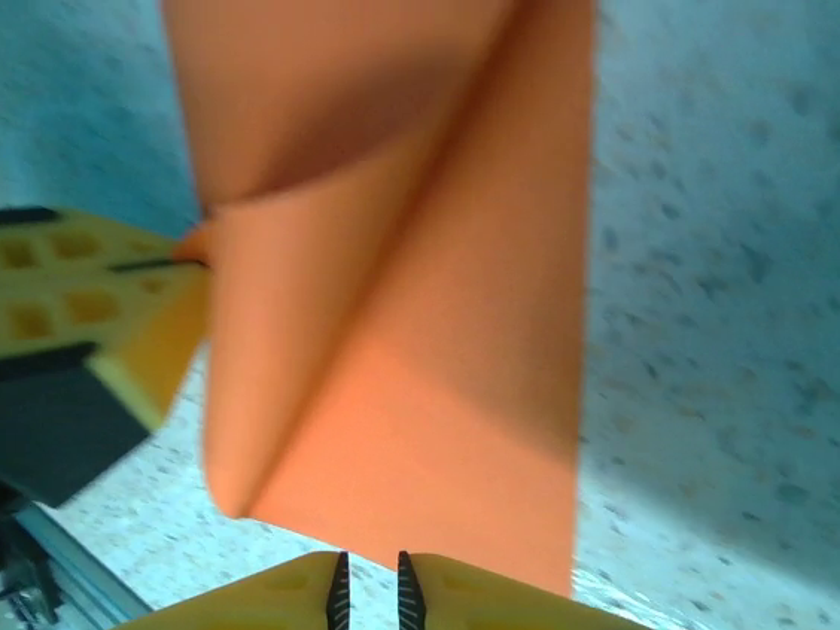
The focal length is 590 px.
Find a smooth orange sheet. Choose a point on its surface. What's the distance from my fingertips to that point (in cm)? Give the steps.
Where the fingertips would meet: pixel (374, 580), depth ≈ 9.3 cm
Smooth orange sheet: pixel (390, 149), depth ≈ 9.6 cm
Forward = object depth - fingertip depth = 9.6 - 9.3 = 0.3 cm
Right of the fingertips ≈ 0.3 cm
Down from the fingertips ≈ -7.0 cm
Total distance = sqrt(forward^2 + right^2 + down^2) = sqrt(0.3^2 + 0.3^2 + (-7.0)^2) = 7.0 cm
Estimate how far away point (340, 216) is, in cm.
9.5
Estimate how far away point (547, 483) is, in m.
0.109
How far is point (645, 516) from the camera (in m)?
0.098
